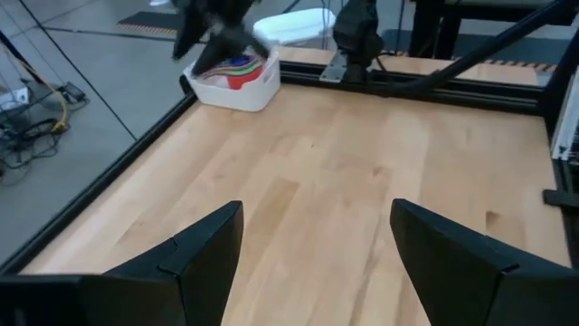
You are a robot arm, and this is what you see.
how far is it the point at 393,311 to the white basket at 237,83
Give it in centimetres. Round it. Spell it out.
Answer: fifty-three centimetres
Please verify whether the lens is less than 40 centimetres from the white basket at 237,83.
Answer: no
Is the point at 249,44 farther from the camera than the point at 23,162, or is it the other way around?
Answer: the point at 23,162
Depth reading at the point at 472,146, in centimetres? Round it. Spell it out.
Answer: fifty-one centimetres
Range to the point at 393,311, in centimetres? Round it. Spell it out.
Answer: thirty-five centimetres
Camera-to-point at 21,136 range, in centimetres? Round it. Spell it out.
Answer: two hundred seventeen centimetres
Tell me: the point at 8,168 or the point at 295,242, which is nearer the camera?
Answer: the point at 295,242
